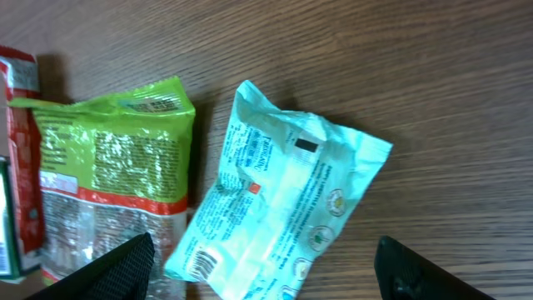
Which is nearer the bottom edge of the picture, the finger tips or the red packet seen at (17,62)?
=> the finger tips
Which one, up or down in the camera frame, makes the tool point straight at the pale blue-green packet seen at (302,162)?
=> up
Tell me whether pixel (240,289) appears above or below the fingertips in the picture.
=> below
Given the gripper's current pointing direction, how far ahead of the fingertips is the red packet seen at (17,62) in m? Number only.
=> 0.137
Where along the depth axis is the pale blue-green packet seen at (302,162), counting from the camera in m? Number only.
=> 0.124
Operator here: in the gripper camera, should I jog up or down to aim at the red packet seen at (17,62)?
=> up
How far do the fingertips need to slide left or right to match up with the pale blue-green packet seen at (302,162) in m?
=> right by 0.018
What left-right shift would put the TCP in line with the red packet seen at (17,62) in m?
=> left by 0.186
